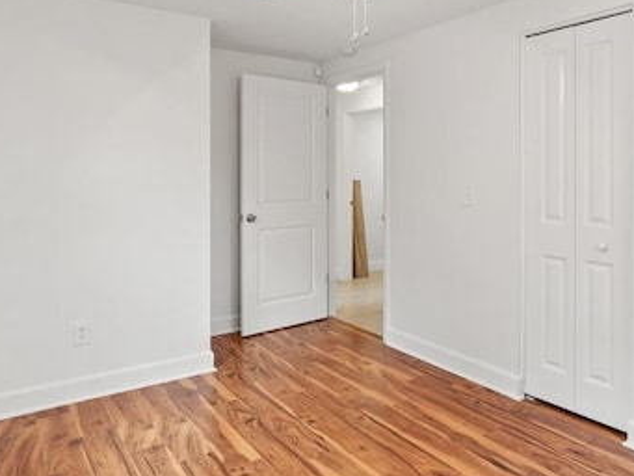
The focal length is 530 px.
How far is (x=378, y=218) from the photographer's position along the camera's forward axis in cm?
715

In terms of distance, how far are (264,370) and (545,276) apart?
186 centimetres

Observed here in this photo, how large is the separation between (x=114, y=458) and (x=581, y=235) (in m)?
2.51

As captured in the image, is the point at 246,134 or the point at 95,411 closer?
the point at 95,411

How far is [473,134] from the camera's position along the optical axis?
3219 millimetres

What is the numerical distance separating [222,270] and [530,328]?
7.98 ft

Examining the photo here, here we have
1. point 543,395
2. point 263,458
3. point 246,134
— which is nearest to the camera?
point 263,458

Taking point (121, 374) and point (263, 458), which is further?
point (121, 374)

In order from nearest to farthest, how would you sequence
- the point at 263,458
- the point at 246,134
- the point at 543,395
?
the point at 263,458 < the point at 543,395 < the point at 246,134

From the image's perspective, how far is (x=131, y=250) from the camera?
3322 mm

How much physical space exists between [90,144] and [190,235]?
0.81m

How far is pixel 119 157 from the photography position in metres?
3.22

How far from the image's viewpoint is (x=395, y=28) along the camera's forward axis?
3.50m

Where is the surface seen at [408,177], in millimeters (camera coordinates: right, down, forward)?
(672, -447, 3782)

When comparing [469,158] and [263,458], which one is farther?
[469,158]

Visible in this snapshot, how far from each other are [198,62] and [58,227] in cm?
130

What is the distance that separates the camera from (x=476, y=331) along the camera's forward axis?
330 centimetres

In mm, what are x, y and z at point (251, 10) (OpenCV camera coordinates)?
(-389, -1394, 3162)

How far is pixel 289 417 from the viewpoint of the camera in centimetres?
290

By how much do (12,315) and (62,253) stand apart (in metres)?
0.39

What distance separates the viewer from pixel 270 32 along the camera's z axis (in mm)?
3647

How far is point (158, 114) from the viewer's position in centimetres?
331

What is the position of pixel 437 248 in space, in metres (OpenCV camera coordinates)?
(0.83, 0.06, 3.58)
